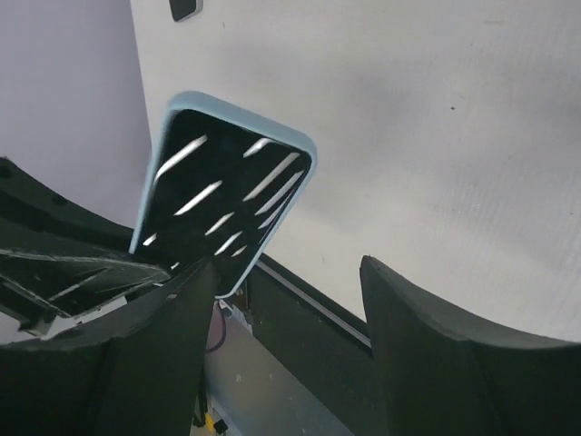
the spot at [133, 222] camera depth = 0.807 m
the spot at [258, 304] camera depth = 0.521 m
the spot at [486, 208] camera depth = 0.235 m
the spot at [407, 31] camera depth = 0.243 m
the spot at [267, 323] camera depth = 0.518 m
